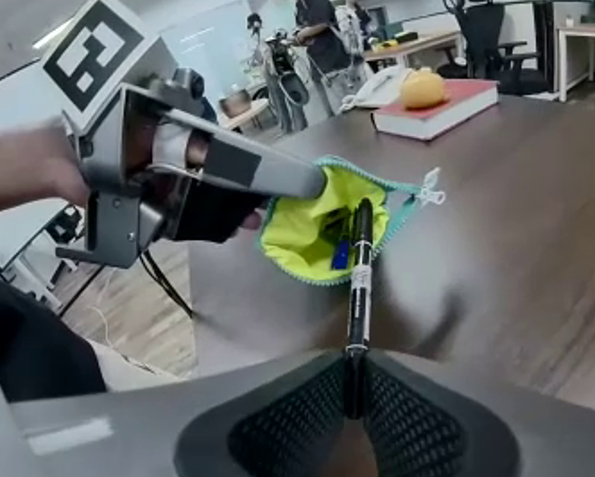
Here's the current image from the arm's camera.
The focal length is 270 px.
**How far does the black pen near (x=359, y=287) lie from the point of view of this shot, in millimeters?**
I'd say 128 millimeters.

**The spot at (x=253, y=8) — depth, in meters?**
The spot at (x=253, y=8) sits about 3.862 meters away.

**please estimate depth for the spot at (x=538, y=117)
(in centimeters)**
It's about 36.3 centimeters away.

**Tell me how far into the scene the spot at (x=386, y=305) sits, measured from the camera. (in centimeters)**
It's about 23.9 centimeters away.

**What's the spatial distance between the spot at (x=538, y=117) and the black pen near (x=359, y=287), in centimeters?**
Roughly 56.0 centimeters.

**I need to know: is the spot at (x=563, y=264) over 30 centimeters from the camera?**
No.

